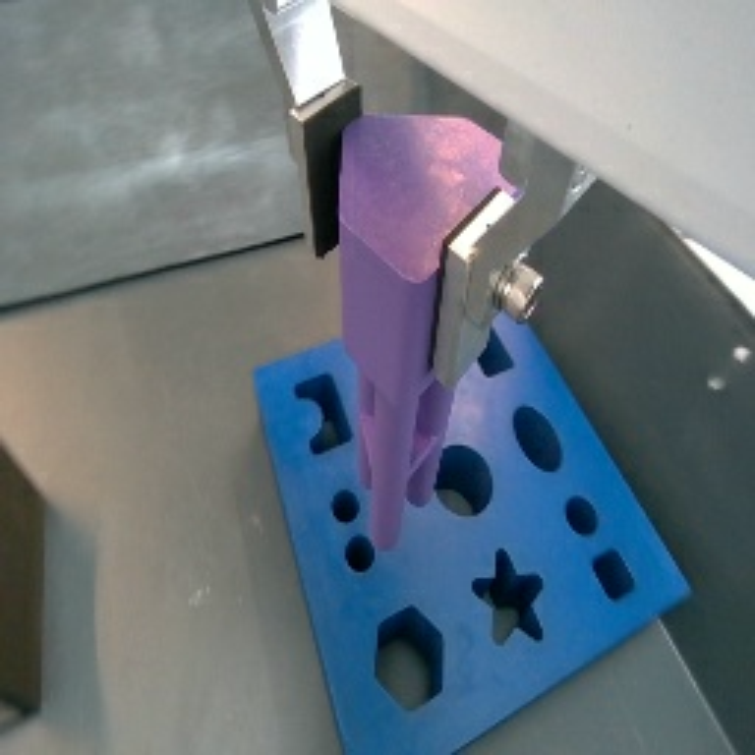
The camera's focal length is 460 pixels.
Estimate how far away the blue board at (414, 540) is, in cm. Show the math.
Actual size ≈ 23.1 cm
Endpoints: (299, 570), (625, 488)
Size in pixels = √((625 − 299)² + (570 − 488)²) = 336 px
Distance = focal length × actual size / size in pixels = 460 × 23.1 / 336 = 31.6 cm
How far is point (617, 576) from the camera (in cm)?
30.7
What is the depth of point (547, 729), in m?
0.30
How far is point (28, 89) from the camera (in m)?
0.43
